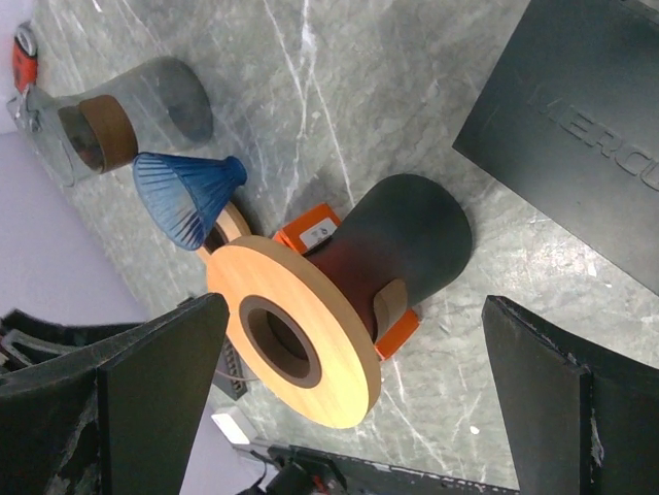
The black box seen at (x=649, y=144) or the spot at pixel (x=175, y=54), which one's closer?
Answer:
the black box seen at (x=649, y=144)
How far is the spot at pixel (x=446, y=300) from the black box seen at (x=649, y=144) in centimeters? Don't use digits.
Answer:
twenty centimetres
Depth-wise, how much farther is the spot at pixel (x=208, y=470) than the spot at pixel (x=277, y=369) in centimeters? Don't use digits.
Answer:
sixty-eight centimetres
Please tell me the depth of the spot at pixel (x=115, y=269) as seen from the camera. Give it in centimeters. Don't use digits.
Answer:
ninety-one centimetres
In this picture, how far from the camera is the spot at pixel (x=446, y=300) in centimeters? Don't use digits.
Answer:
thirty-five centimetres
